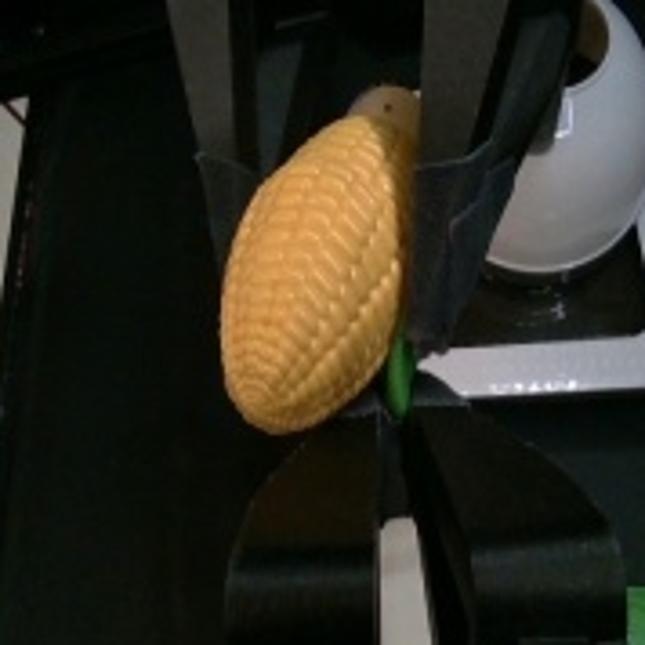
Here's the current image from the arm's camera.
Comparing the surface at (x=125, y=378) and the surface at (x=393, y=574), the smaller distance from the camera belongs to the surface at (x=393, y=574).
When the surface at (x=193, y=222) and the surface at (x=639, y=317) are compared by camera distance, the farther is the surface at (x=193, y=222).
The Euclidean distance from the surface at (x=193, y=222) to the surface at (x=639, y=317) measures 27 cm.
Between the surface at (x=27, y=559) and the surface at (x=179, y=617), the distance is 9 cm.
The distance from the camera to the surface at (x=179, y=617) is 28 cm.
Measured from the camera, the surface at (x=27, y=559) is 31 cm away.
The surface at (x=81, y=559) appears at a camera distance of 30 cm.
